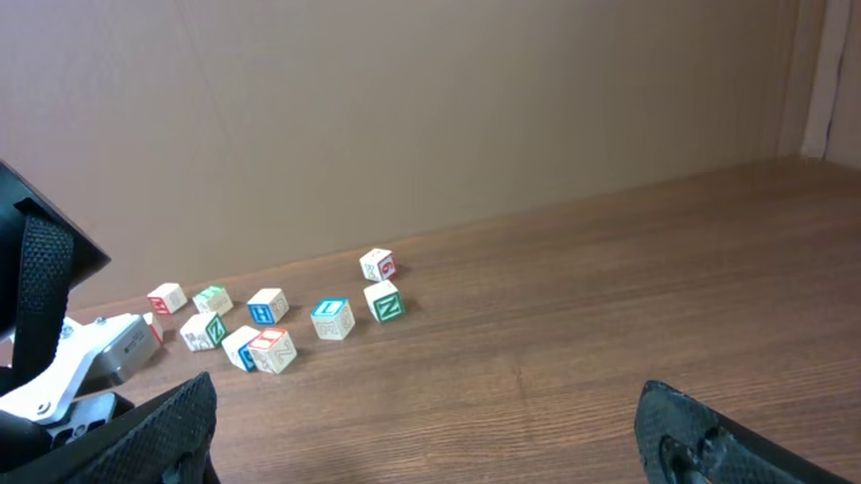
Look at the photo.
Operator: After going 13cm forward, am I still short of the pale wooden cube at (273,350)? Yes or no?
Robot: yes
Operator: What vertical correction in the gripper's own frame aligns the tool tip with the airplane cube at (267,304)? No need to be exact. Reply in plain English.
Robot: The up/down move of the end effector in its own frame that lines it up with the airplane cube at (267,304) is 20cm down.
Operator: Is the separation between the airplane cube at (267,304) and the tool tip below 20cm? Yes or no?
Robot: no
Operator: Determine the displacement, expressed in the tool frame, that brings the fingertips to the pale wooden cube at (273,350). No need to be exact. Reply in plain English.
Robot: Move 15cm to the left, 19cm down and 26cm forward.
